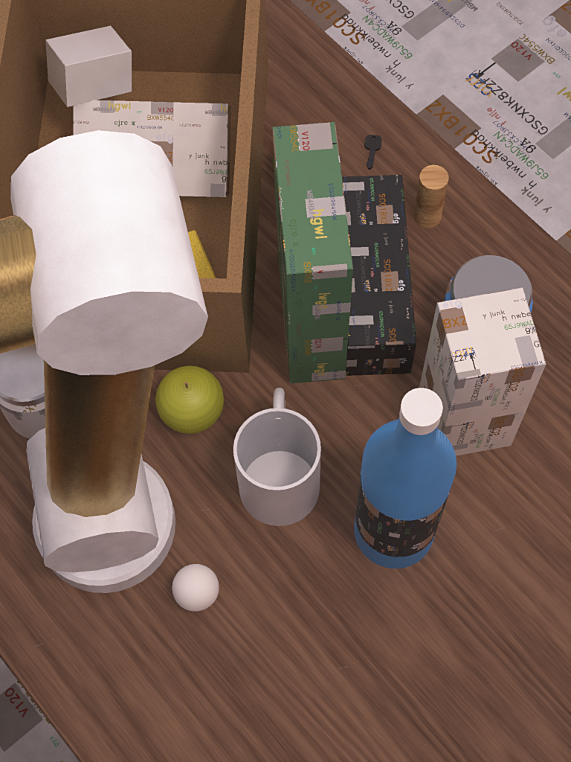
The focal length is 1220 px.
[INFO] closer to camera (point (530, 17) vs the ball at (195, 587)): The ball at (195, 587).
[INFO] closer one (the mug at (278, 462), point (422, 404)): Point (422, 404).
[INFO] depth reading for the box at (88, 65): 122.7cm.
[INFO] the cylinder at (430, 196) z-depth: 123.2cm.
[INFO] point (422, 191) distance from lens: 123.3cm.
